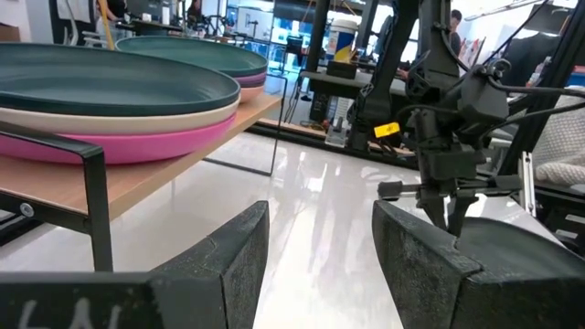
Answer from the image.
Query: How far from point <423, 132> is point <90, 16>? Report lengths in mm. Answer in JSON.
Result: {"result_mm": 5604}
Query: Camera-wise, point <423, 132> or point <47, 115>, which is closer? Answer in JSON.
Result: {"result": "point <47, 115>"}
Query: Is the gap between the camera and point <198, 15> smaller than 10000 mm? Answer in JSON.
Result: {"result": true}
